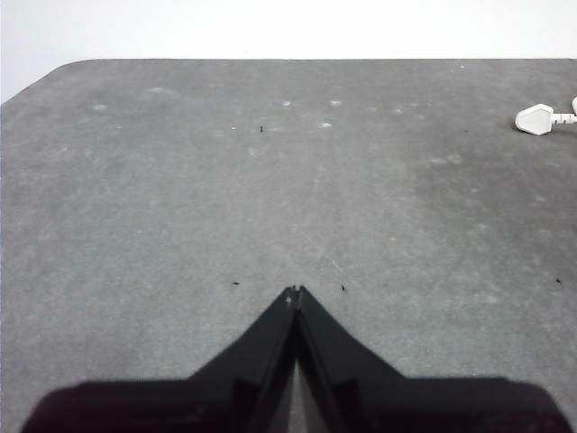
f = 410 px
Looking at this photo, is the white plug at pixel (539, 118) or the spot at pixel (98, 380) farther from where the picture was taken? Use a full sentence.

Between the white plug at pixel (539, 118) and the spot at pixel (98, 380), the greater distance from the camera belongs to the white plug at pixel (539, 118).

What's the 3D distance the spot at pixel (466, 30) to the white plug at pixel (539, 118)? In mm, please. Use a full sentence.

The distance of the spot at pixel (466, 30) from the white plug at pixel (539, 118) is about 286 mm.

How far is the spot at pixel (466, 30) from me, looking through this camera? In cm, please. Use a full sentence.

In this image, the depth of the spot at pixel (466, 30) is roughly 66.7 cm.

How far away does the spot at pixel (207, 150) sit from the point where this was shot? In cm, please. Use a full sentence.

In this image, the depth of the spot at pixel (207, 150) is roughly 42.3 cm.

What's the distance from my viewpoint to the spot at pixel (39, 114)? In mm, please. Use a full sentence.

The spot at pixel (39, 114) has a depth from the camera of 495 mm.

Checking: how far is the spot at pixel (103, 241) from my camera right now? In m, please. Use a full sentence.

Looking through the camera, the spot at pixel (103, 241) is about 0.306 m away.

